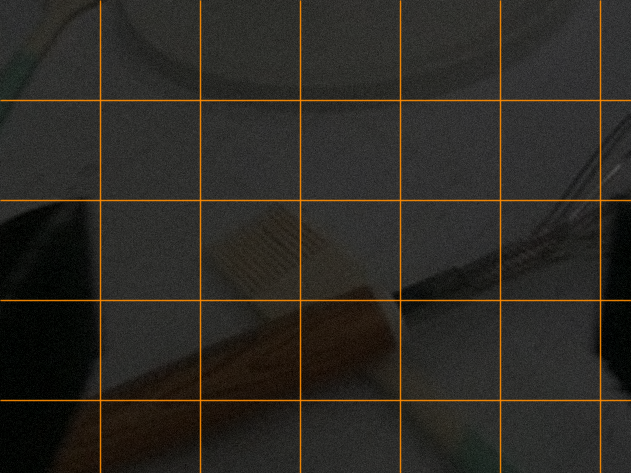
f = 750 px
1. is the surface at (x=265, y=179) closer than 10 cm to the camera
No.
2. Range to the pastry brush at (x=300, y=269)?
21.9 cm.
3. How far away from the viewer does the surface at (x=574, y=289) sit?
21.4 cm.
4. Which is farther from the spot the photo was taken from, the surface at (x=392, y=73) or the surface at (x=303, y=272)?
The surface at (x=392, y=73).
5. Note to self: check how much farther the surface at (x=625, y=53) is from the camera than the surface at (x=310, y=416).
8.1 cm.
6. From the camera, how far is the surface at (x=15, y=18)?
34.8 cm.
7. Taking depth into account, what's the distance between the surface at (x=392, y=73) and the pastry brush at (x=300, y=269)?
9.0 cm.
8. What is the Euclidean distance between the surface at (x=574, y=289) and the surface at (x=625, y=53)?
11.3 cm.
